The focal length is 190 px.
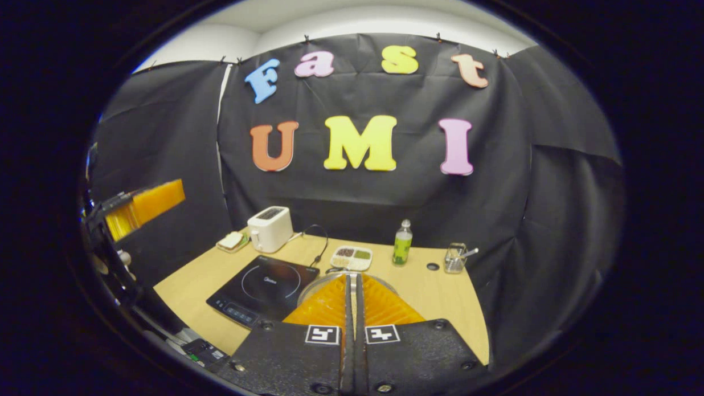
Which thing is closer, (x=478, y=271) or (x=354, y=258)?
(x=354, y=258)

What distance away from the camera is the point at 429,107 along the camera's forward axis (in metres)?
0.726

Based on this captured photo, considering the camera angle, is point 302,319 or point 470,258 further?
point 470,258

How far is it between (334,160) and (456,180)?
0.611 meters

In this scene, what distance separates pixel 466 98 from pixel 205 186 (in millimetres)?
1493

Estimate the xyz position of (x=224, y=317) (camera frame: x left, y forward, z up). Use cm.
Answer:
(35.3, 29.9, -36.5)

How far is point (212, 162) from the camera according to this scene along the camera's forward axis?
2.702ft

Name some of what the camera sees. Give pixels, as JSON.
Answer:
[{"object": "pot", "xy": [320, 285]}]

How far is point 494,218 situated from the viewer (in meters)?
0.746

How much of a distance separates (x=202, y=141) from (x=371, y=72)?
99.7 cm

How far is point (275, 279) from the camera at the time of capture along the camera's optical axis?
1.608 feet

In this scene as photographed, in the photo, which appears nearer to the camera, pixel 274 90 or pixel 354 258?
pixel 354 258

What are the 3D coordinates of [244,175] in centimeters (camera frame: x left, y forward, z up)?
(64.4, 95.7, 16.2)

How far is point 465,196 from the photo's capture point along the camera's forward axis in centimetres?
77.4

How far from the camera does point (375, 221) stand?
914 millimetres

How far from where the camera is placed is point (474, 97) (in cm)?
62.9

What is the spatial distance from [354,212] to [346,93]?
71.5 cm

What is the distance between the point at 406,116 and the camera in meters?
0.770
